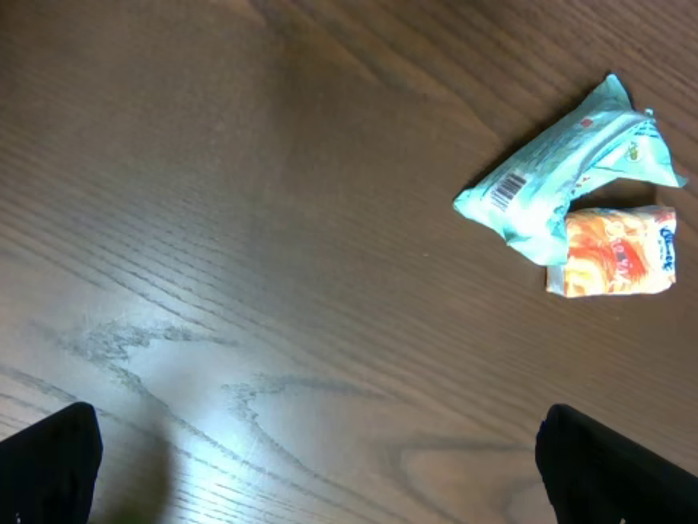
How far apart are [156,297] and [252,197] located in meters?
0.085

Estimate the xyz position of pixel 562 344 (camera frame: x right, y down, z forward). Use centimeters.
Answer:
(14.9, 5.8, 34.1)

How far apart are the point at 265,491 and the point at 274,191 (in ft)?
0.665

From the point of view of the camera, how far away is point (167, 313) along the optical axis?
11.25 inches

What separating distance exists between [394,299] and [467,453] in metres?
0.129

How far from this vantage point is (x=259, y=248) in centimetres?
29.0

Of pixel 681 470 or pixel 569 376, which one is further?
pixel 569 376

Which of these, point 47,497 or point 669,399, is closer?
point 47,497

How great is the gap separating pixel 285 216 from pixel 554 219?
15.8 cm

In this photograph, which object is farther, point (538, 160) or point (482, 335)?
point (482, 335)

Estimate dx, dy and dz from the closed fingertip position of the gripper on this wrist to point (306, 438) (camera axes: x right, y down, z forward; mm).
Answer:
(-22, 86, 223)

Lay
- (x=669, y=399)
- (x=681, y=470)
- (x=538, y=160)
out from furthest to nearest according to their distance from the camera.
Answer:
(x=669, y=399)
(x=538, y=160)
(x=681, y=470)

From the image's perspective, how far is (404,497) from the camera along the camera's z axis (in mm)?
339

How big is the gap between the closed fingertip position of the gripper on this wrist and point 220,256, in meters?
0.208

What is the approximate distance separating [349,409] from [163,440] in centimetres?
12.4

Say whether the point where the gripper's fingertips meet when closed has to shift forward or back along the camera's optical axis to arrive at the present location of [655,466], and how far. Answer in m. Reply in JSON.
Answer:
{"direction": "back", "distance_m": 0.025}

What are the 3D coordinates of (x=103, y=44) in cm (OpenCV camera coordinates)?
(-13.7, -12.1, 25.4)

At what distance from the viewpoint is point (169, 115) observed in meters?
0.266

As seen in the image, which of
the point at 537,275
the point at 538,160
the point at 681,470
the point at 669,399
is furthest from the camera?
the point at 669,399

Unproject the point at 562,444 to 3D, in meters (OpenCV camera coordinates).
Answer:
(0.039, 0.034, 0.089)

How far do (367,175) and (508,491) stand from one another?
0.254m

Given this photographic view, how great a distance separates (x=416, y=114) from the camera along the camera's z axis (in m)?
0.293

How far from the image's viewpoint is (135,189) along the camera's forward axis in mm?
270

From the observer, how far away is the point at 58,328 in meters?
0.275

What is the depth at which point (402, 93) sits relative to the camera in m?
0.289

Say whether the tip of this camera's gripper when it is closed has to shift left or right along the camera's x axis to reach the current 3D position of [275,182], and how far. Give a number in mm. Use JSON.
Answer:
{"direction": "left", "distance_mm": 38}

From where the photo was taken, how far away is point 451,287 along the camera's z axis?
0.318 m
